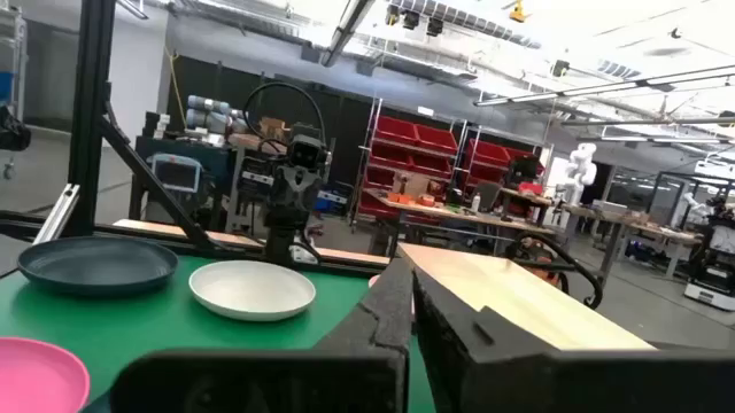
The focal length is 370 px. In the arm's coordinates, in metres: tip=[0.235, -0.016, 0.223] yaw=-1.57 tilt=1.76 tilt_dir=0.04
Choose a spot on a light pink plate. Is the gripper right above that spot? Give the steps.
Light pink plate: pixel (44, 376)
Going straight down, the gripper lands: below the picture
Offset right in the picture ≈ -0.258 m
Offset up in the picture ≈ 0.192 m
Picture right, in the arm's axes = (cos(yaw), sin(yaw)) = (cos(-1.57), sin(-1.57)) = (0.001, -1.000)
Picture up, in the arm's axes = (-sin(yaw), cos(yaw)) = (1.000, 0.001)
Move = offset right * picture right + offset up * picture up = -0.258 * (0.001, -1.000) + 0.192 * (1.000, 0.001) = (0.192, 0.258) m
New position = tip + move = (0.235, -0.016) + (0.192, 0.258) = (0.427, 0.242) m
Distance to move = sqrt(0.192^2 + 0.258^2) = 0.322 m
Lined up (within 0.02 m)? 0.322 >= 0.02, so no
